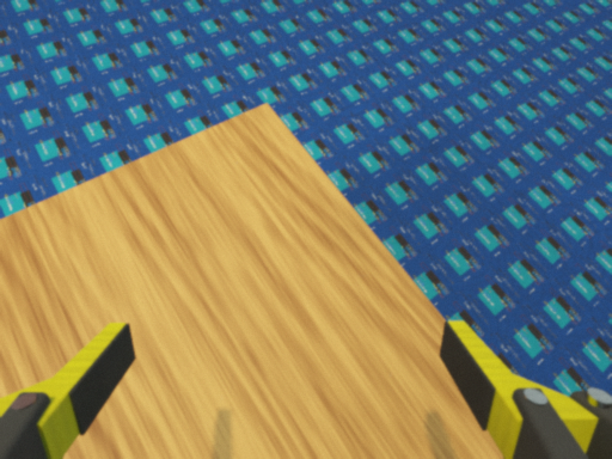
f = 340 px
The spot at pixel (591, 202) sits 140.3 centimeters from the camera.
The z-distance from the camera to the spot at pixel (331, 240) is 24.8 centimeters.
The segment joining the spot at pixel (434, 48) and the spot at pixel (145, 169) has a length of 186.5 centimeters.
The photo places the spot at pixel (11, 36) at a depth of 145.2 centimeters.
The z-distance from the camera to the spot at pixel (145, 169) is 25.7 centimeters.
